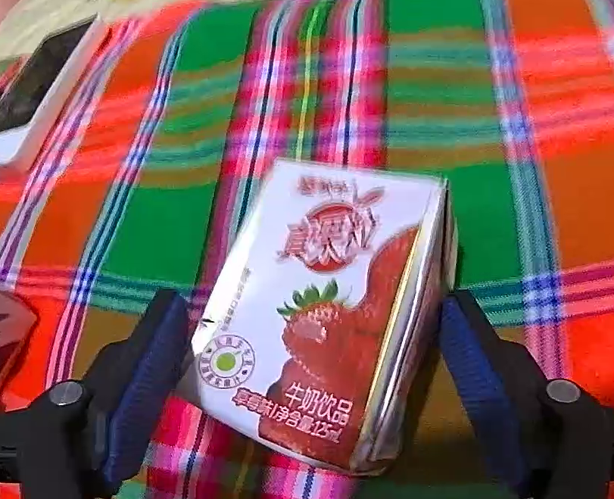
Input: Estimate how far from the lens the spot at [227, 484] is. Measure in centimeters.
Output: Depth: 12.5 cm.
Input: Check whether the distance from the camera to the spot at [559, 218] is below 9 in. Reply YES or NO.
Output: YES
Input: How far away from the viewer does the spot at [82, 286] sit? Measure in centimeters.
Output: That's 17.7 cm.
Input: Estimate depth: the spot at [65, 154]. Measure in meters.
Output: It's 0.227 m away.
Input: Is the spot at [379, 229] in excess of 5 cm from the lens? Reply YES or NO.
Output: YES
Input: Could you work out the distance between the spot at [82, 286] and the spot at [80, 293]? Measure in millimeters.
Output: Around 3 mm.
